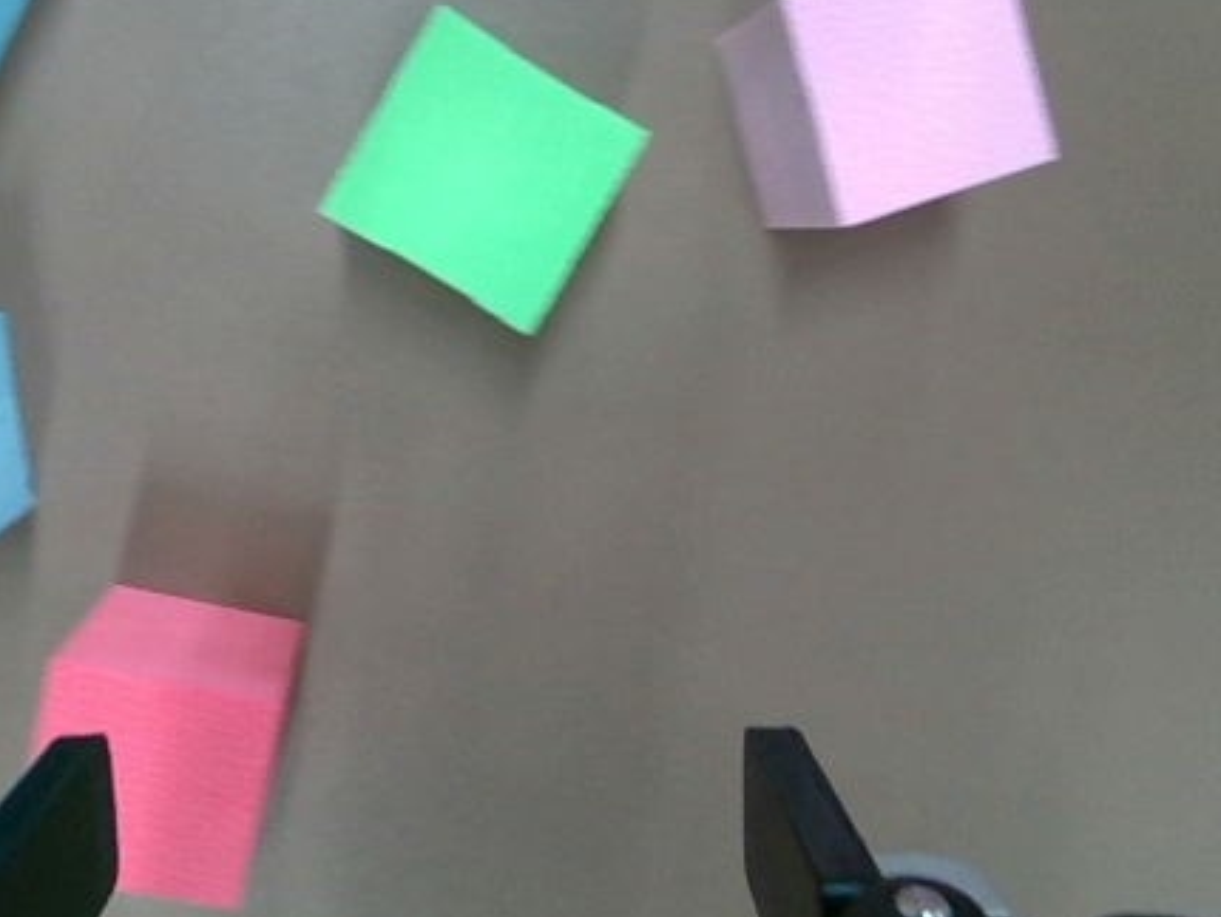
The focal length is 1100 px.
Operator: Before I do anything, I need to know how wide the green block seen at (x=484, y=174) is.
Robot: ~0.061 metres
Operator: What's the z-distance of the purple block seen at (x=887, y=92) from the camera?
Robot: ~0.277 metres
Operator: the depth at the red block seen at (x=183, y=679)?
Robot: ~0.283 metres
